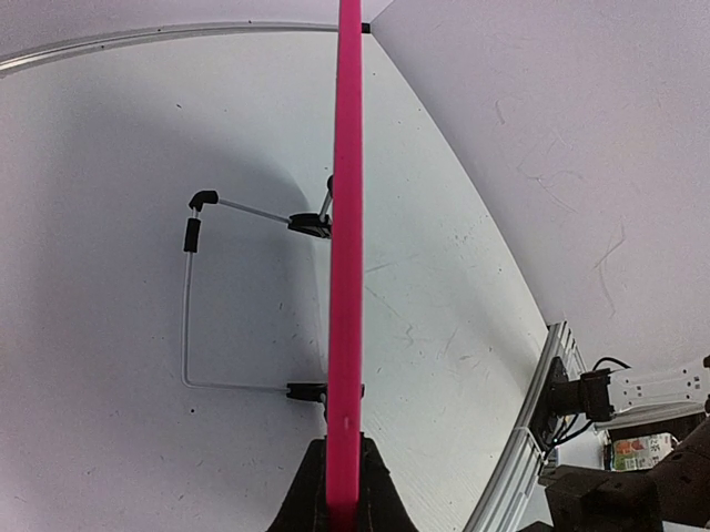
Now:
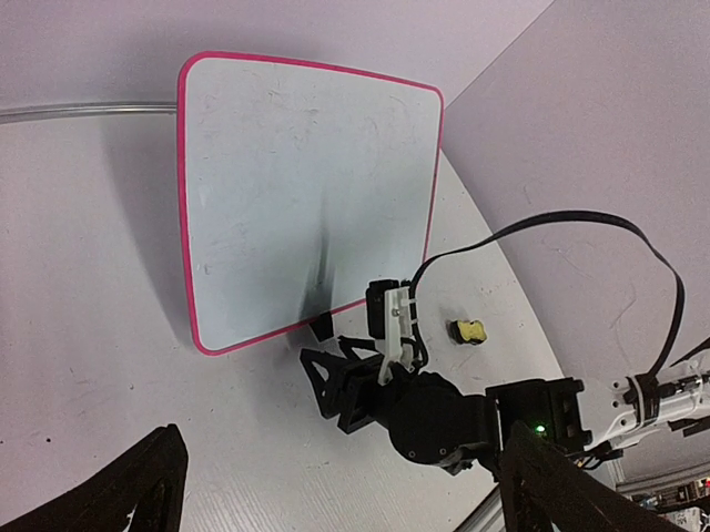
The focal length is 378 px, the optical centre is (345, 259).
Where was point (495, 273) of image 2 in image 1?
[467, 210]
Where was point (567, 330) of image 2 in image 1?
[546, 268]
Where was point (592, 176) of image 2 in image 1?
[583, 96]
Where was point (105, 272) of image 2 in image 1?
out of view
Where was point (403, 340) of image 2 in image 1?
moved
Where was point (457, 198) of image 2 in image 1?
[414, 119]
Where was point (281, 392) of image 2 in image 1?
[245, 477]
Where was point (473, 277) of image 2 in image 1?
[445, 224]
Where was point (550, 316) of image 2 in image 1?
[527, 252]
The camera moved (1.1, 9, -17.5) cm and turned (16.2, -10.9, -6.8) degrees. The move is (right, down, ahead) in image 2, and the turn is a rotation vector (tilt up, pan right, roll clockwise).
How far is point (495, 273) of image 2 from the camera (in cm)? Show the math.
Match in image 1: (467, 210)
Lens distortion: too large to triangulate
Estimated depth ≈ 74.5 cm
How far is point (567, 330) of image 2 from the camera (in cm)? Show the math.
Match in image 1: (546, 268)
Lens distortion: too large to triangulate
Estimated depth ≈ 73.5 cm
